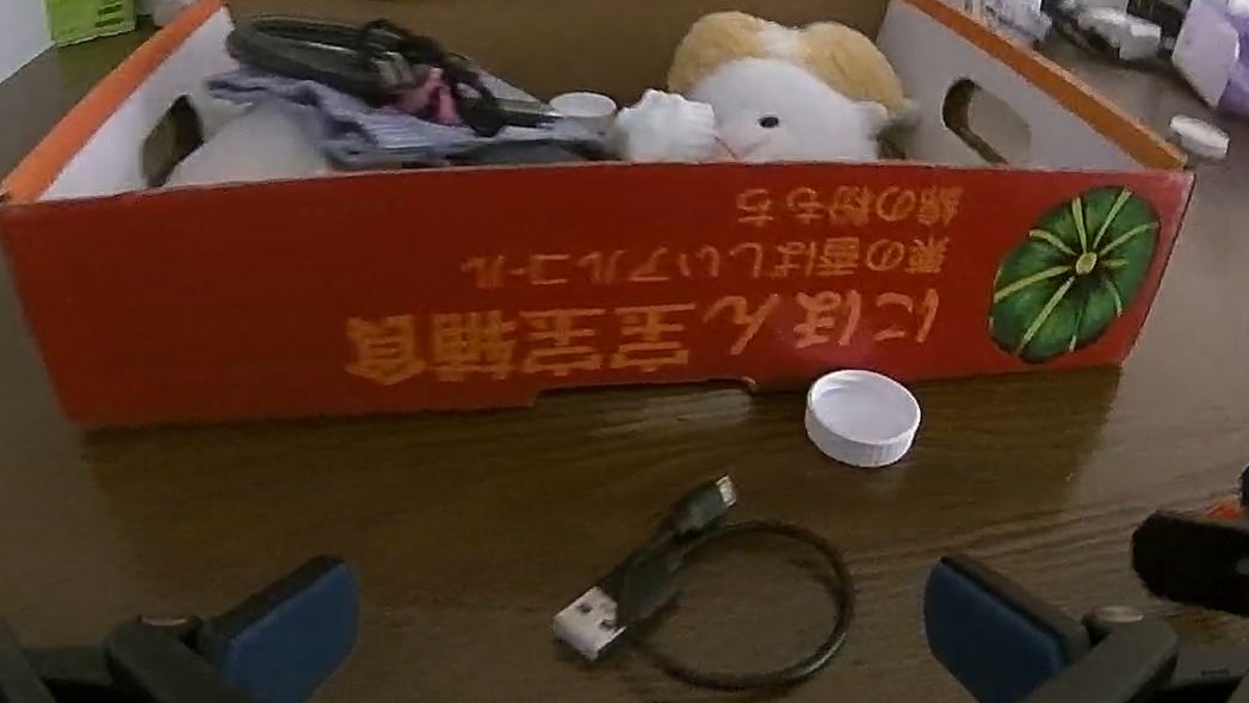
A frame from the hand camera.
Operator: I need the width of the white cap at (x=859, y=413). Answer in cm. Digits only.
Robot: 3.0
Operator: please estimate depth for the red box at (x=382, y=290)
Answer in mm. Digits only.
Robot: 203
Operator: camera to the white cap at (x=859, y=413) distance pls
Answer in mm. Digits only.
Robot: 232
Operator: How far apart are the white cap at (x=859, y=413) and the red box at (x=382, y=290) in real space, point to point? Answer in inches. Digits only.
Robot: 5.0
